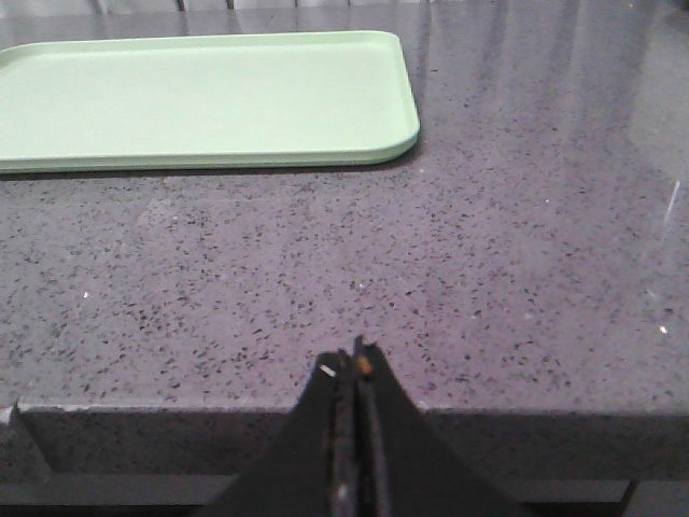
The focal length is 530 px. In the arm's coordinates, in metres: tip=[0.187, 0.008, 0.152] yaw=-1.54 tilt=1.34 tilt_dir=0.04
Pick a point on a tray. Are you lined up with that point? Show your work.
Tray: at (350, 75)
Going straight down, the gripper lands at: (367, 513)
Offset right in the image ≈ 0.001 m
Offset up in the image ≈ 0.362 m
Image right, in the arm's axes = (cos(yaw), sin(yaw)) = (cos(-1.54), sin(-1.54)) = (0.031, -1.000)
Image up, in the arm's axes = (-sin(yaw), cos(yaw)) = (1.000, 0.031)
Move = offset right · image right + offset up · image up = 0.001 · (0.031, -1.000) + 0.362 · (1.000, 0.031) = (0.362, 0.010) m
Target = tip + move = (0.187, 0.008) + (0.362, 0.010) = (0.549, 0.018) m
Length of the move = √(0.362² + 0.010²) = 0.362 m
Lined up (within 0.02 m)? 0.362 ≥ 0.02, so no
